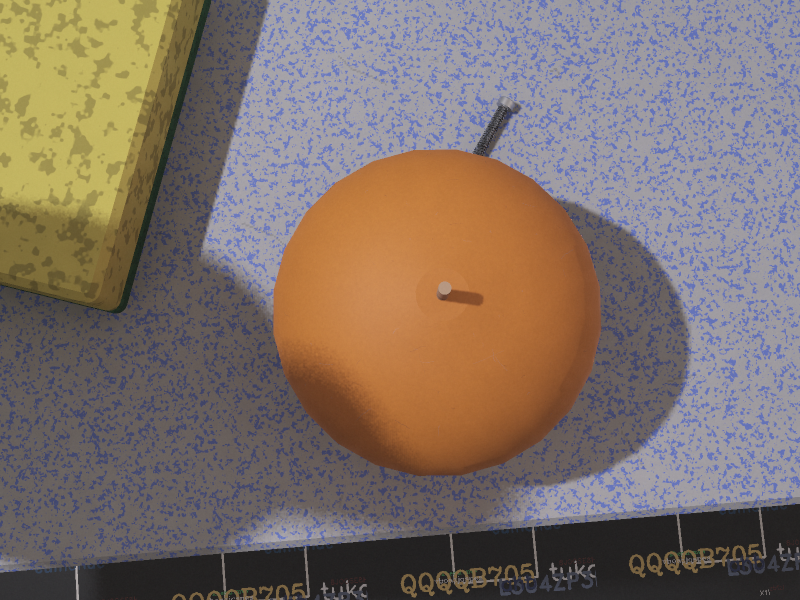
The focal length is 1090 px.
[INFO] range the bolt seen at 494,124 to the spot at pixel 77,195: 10.8 centimeters.
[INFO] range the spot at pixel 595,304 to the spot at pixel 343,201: 5.9 centimeters.
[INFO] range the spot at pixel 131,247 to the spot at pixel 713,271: 15.1 centimeters.
